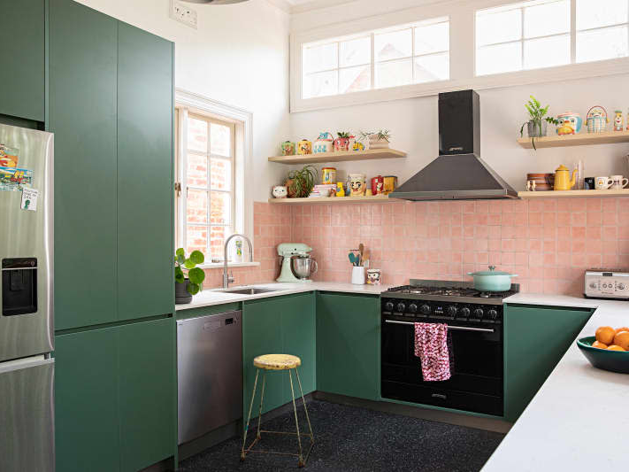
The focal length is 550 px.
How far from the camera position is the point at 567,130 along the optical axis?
370 centimetres

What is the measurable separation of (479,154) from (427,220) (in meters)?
0.65

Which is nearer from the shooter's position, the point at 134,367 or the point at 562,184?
the point at 134,367

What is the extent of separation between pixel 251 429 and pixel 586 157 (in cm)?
296

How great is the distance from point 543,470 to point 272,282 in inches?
147

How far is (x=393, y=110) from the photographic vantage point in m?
4.58

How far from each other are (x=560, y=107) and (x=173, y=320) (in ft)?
9.94

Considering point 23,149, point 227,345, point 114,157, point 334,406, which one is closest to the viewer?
point 23,149

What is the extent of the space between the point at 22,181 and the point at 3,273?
1.20ft

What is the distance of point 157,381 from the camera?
2.88 metres

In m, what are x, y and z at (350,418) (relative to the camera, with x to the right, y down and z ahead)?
(0.26, 1.28, 3.88)

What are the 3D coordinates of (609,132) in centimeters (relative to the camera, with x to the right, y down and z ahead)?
(191, -67, 354)

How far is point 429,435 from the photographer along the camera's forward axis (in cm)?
356

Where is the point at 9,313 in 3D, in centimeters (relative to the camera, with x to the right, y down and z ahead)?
(-119, 30, 217)

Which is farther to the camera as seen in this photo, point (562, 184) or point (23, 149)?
point (562, 184)

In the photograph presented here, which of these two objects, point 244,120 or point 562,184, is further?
point 244,120

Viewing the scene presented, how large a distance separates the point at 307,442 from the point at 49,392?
166cm

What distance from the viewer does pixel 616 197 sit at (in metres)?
3.75

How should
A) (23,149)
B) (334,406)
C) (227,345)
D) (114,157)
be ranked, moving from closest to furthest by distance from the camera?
(23,149) < (114,157) < (227,345) < (334,406)

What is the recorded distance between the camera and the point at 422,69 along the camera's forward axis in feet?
14.8

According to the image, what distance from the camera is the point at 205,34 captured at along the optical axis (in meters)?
4.04

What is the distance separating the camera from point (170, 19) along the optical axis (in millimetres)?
3720

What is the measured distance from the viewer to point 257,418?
3.70 meters
